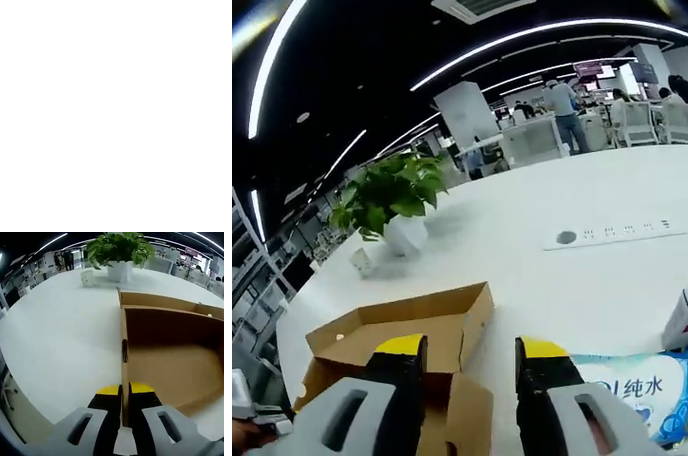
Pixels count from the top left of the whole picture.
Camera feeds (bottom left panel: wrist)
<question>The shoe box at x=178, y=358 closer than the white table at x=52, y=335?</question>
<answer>yes</answer>
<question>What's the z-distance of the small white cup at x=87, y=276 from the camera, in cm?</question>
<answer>roughly 40.5 cm</answer>
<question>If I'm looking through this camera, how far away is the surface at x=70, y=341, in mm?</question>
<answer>roughly 231 mm</answer>
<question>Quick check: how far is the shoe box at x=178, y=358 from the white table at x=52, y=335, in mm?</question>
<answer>roughly 327 mm</answer>
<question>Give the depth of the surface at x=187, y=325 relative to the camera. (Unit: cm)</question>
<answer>roughly 15.7 cm</answer>
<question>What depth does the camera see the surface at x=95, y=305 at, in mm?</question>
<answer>roughly 317 mm</answer>
